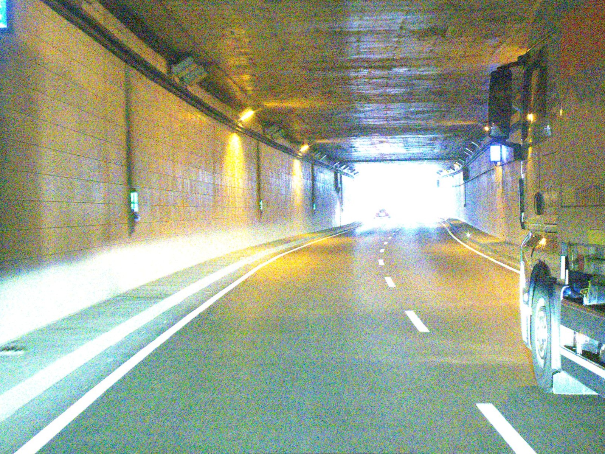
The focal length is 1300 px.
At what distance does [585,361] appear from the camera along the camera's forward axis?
9194mm

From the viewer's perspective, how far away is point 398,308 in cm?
1943

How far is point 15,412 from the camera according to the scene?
9.16 metres

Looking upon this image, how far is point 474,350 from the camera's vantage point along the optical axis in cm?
1377

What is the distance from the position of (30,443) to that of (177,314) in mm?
9688

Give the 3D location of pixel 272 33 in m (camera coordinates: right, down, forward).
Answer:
(-0.54, -3.42, 23.01)

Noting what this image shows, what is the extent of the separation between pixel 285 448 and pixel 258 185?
1353 inches

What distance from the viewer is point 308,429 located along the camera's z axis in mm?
8785

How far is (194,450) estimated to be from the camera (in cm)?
807

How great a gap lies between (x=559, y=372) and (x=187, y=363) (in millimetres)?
3885

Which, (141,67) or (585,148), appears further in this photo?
(141,67)

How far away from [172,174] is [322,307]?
256 inches

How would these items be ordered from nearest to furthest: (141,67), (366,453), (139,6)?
(366,453)
(139,6)
(141,67)

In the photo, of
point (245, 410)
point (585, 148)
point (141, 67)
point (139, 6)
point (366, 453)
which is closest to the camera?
point (366, 453)

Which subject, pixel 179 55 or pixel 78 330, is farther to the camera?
pixel 179 55

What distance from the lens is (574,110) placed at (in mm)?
9408

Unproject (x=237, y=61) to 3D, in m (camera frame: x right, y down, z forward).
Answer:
(-1.38, -3.50, 27.68)

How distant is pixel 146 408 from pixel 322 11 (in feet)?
39.7

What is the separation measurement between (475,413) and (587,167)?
1969mm

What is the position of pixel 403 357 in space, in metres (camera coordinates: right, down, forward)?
(1.01, 1.30, 12.96)

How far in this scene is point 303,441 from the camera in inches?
333

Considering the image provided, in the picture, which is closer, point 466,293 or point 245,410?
point 245,410

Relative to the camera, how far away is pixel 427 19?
21707 millimetres
